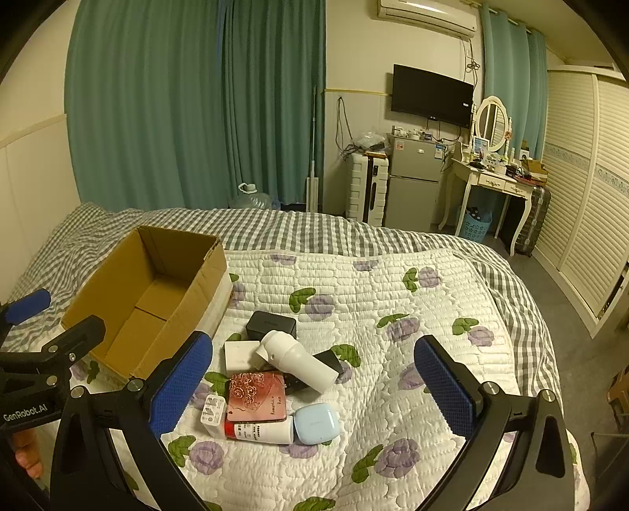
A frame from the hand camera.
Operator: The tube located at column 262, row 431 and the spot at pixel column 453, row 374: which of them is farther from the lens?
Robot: the tube located at column 262, row 431
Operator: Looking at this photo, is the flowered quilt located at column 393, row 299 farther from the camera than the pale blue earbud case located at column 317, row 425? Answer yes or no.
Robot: yes
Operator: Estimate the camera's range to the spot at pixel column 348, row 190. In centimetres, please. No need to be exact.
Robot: 178 cm
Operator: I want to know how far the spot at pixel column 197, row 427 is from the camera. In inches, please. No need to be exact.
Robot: 9 in
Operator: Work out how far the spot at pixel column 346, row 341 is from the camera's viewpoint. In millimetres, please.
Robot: 335 mm
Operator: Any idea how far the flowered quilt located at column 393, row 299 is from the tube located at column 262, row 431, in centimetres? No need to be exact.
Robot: 28 cm
